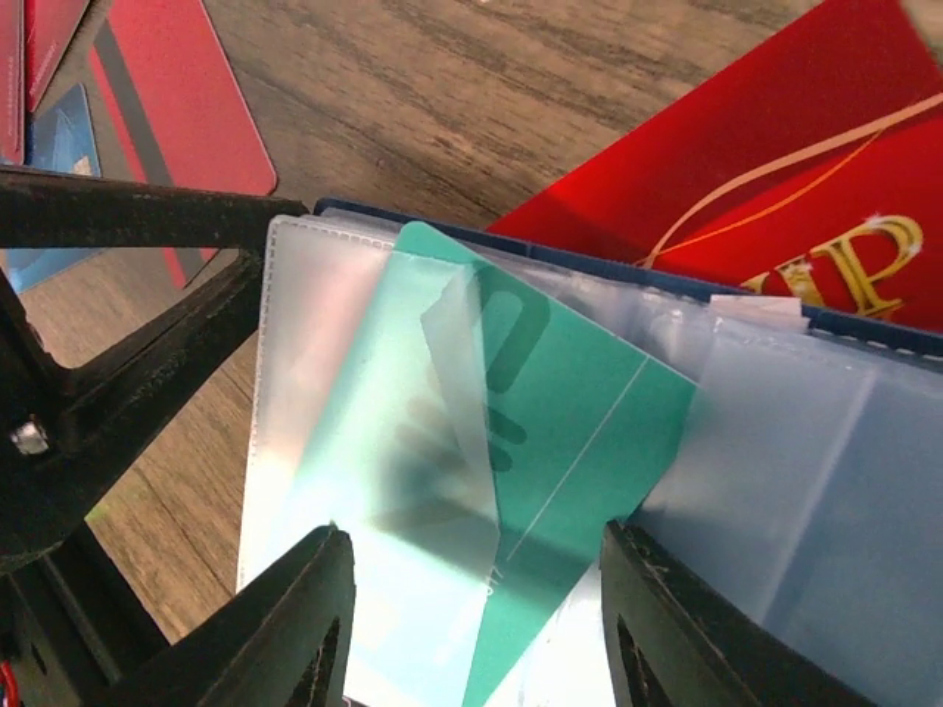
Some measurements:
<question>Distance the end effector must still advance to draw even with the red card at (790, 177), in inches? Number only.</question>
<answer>0.5</answer>
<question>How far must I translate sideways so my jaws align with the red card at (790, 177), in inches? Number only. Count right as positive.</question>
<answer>1.7</answer>
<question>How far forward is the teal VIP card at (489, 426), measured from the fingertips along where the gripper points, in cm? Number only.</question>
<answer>0.8</answer>
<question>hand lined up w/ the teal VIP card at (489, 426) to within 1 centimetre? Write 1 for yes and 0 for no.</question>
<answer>0</answer>
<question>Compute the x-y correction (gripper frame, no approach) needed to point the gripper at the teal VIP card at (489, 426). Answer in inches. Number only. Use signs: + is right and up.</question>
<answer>(0.1, 0.8)</answer>
